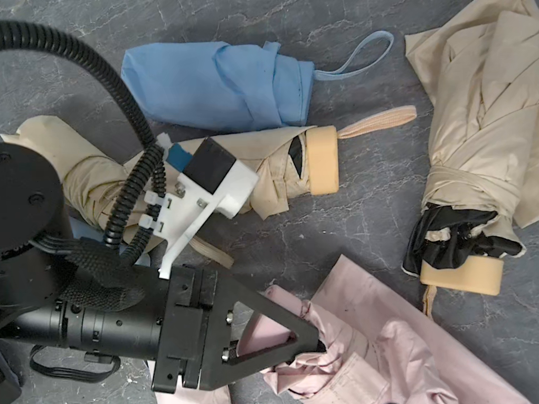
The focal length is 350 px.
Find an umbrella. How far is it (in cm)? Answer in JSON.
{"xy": [527, 142], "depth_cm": 23.9}
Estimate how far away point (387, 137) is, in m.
0.309
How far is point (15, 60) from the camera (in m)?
0.448
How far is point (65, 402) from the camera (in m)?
0.392
